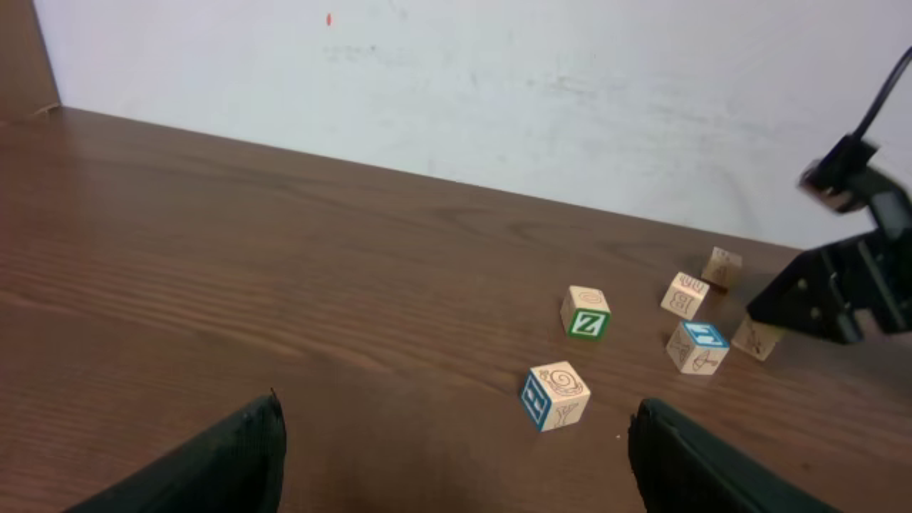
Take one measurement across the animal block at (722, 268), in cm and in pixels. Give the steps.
Actual size ≈ 3.8 cm
Opposite edges: (715, 284), (730, 252)
Size in the image = √((730 − 715)² + (284 − 252)²) = 35 px
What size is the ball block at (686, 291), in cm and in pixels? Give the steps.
Actual size ≈ 3.6 cm
Opposite edges: (676, 312), (694, 278)
Size in the image = √((694 − 676)² + (312 − 278)²) = 38 px
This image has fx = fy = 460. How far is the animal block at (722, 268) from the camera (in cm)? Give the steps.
Depth = focal length × actual size / size in the image = 460 × 3.8 / 35 = 49.9 cm
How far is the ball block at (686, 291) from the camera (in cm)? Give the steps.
Depth = focal length × actual size / size in the image = 460 × 3.6 / 38 = 43.6 cm
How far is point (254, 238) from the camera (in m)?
0.420
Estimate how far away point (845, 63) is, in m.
0.496
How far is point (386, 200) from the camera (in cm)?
52.8
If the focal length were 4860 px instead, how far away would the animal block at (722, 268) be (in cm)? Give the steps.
Depth = focal length × actual size / size in the image = 4860 × 3.8 / 35 = 527.7 cm
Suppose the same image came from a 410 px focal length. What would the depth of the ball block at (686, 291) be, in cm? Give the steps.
Depth = focal length × actual size / size in the image = 410 × 3.6 / 38 = 38.8 cm
